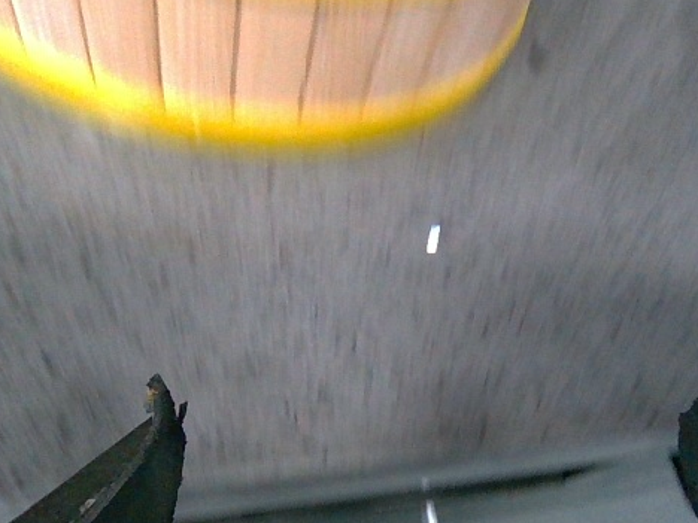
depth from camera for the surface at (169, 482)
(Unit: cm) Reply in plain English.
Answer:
Seen from the camera, the surface at (169, 482) lies at a depth of 9.1 centimeters.
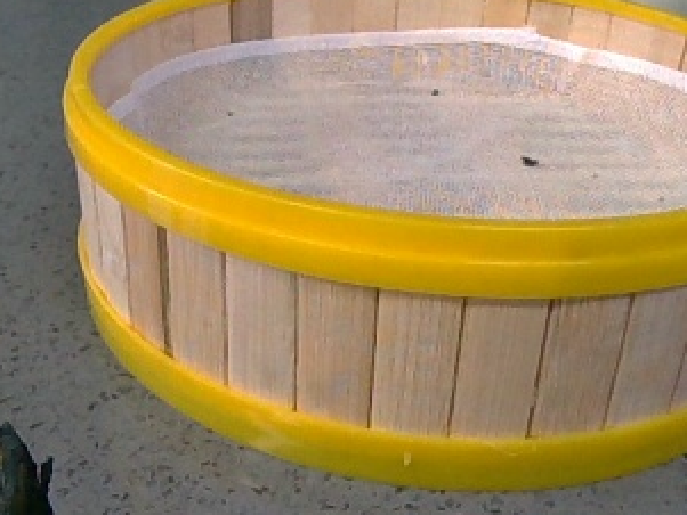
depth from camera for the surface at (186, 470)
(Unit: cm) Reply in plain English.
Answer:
Seen from the camera, the surface at (186, 470) lies at a depth of 20.8 centimeters.
